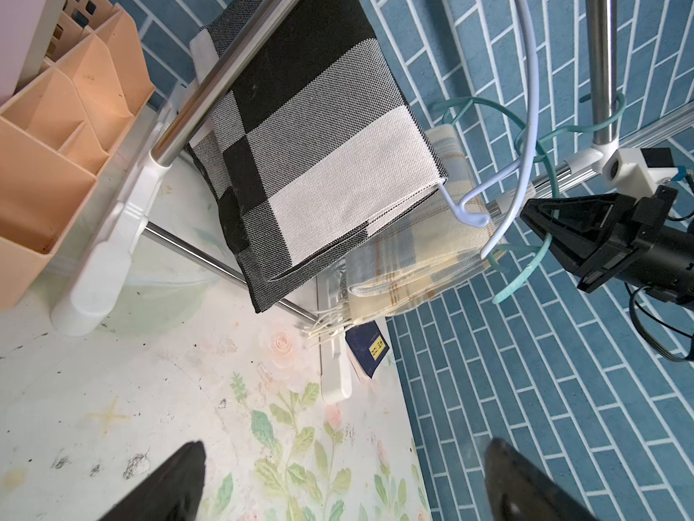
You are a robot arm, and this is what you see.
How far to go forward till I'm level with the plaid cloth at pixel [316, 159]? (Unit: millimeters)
242

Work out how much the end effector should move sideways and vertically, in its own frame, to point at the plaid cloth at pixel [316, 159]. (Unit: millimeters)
left by 26 and up by 56

